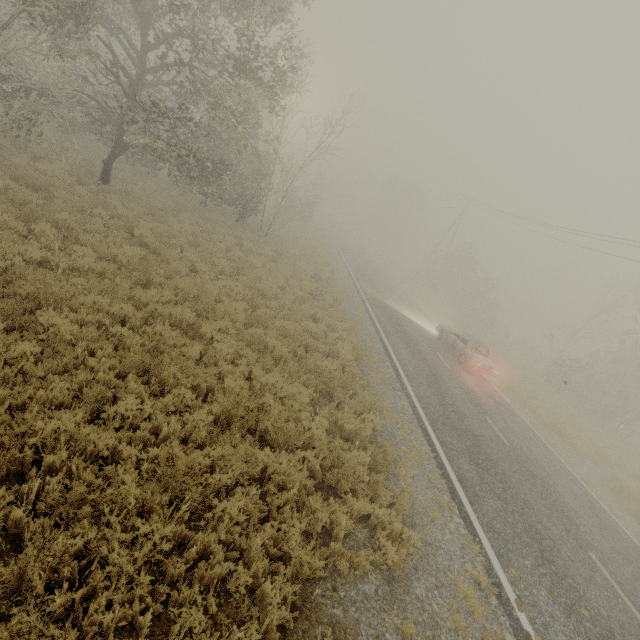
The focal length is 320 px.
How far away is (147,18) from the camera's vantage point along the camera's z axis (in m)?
12.1

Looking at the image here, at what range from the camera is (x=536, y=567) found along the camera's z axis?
21.7 ft

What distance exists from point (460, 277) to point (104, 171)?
3485 centimetres

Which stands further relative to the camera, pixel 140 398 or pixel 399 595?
pixel 140 398

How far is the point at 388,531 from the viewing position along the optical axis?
5.46m

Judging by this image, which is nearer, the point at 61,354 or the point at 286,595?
the point at 286,595

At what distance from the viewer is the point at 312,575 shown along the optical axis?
433cm

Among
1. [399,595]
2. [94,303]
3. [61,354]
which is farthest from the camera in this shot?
[94,303]

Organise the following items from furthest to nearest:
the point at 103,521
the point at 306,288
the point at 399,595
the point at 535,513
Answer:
1. the point at 306,288
2. the point at 535,513
3. the point at 399,595
4. the point at 103,521

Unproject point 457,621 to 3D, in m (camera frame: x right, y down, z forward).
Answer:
(2.12, 4.65, 4.94)

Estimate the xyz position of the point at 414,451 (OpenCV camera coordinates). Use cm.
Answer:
(248, 346, 841)

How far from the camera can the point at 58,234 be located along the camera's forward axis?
8773 mm

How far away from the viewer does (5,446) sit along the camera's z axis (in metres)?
3.97

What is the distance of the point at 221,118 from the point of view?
1214cm

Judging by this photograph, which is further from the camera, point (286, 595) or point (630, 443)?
point (630, 443)

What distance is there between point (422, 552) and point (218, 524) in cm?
379

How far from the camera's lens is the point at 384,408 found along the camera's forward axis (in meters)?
9.56

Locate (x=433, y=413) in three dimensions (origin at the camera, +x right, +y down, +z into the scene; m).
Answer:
(3.76, 3.10, 10.60)

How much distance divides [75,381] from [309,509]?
176 inches

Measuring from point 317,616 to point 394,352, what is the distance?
35.0ft

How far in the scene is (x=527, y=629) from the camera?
5312 mm

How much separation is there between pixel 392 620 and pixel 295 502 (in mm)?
2104
